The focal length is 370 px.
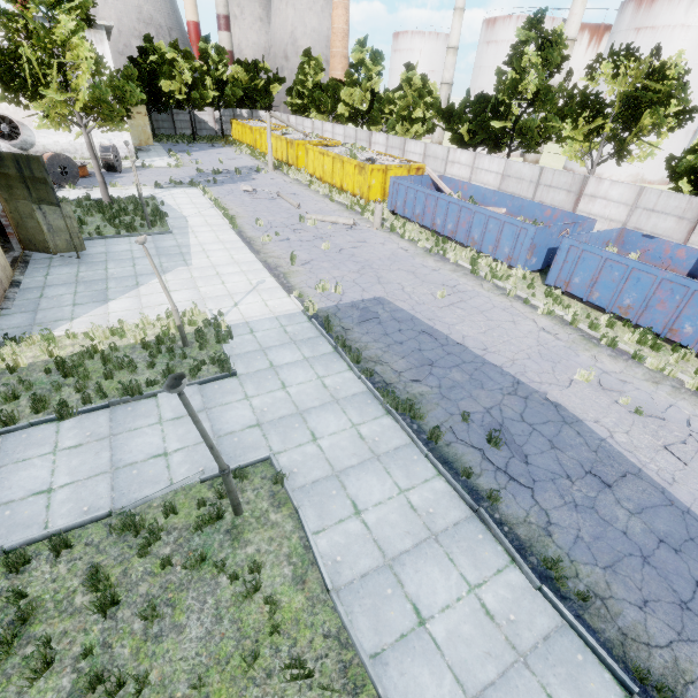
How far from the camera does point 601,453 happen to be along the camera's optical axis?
8.49 metres

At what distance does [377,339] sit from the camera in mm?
12011

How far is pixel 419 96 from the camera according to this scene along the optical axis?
111 feet

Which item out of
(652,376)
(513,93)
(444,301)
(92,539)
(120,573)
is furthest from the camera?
(513,93)

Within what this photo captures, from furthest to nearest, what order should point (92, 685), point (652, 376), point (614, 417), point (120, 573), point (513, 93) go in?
point (513, 93), point (652, 376), point (614, 417), point (120, 573), point (92, 685)

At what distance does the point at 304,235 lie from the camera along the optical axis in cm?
2034

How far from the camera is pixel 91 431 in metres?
8.18

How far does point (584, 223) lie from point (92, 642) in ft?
71.8

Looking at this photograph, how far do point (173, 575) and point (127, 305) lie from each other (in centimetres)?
999

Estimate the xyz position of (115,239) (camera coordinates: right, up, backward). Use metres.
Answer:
(-11.32, 5.30, -18.09)

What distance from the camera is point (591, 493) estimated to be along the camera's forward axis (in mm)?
7563

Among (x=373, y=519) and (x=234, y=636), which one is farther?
(x=373, y=519)

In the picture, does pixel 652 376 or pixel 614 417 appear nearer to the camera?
pixel 614 417

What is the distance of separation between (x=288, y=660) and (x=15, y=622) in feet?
12.4

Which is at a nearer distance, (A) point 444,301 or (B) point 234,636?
(B) point 234,636

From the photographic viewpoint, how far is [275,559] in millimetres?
6145

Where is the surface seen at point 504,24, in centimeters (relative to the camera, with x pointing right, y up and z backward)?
(2227, 4643, -5309)

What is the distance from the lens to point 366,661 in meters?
4.96

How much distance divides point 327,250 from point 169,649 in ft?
54.1

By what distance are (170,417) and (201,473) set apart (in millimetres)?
2048

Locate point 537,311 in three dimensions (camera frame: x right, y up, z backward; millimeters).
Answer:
(7451, 1497, -14451)

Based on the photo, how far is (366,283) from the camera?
1563 centimetres

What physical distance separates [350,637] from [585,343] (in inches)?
466
